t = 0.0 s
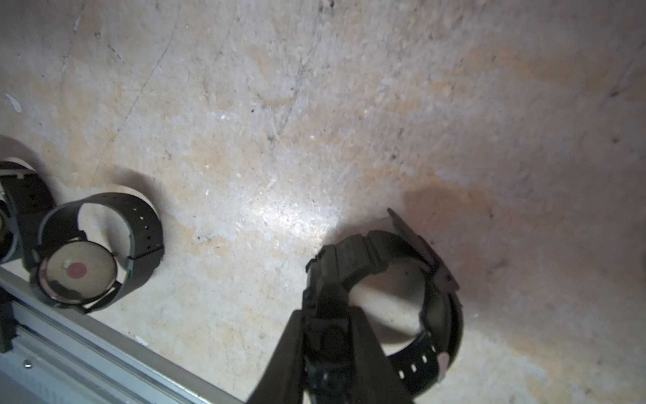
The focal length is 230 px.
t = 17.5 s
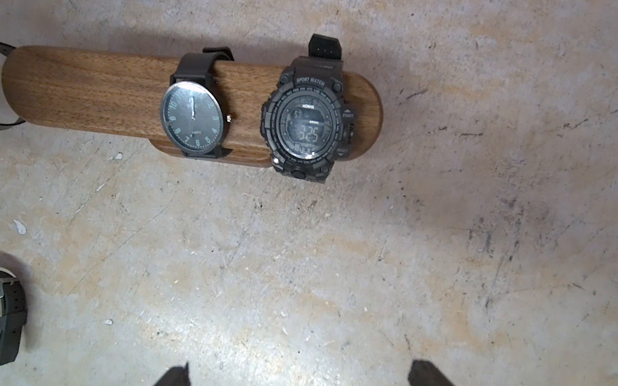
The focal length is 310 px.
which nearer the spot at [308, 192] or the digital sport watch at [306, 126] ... the digital sport watch at [306, 126]
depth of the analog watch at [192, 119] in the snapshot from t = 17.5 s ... 0.186 meters
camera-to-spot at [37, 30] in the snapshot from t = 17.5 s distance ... 0.306 meters
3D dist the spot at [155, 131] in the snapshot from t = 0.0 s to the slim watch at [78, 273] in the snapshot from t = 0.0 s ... 0.102 meters
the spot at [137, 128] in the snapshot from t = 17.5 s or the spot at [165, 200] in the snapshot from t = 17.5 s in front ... the spot at [137, 128] in the snapshot from t = 17.5 s
